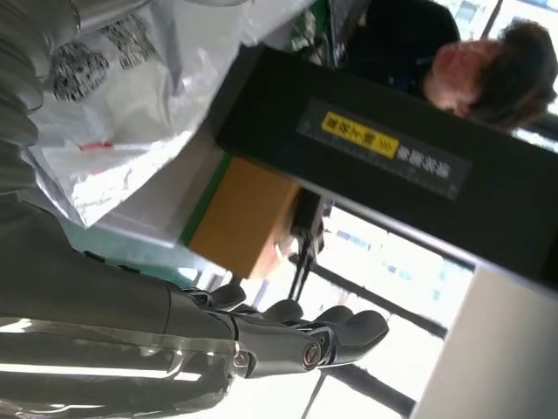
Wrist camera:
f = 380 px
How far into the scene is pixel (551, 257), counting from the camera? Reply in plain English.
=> It's roughly 38.0 centimeters from the lens.
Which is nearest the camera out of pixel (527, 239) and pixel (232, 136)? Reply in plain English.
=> Pixel (527, 239), by the look of it.
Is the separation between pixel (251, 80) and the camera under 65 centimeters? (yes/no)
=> yes
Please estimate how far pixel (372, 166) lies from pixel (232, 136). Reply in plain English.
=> I get 18.1 centimeters.
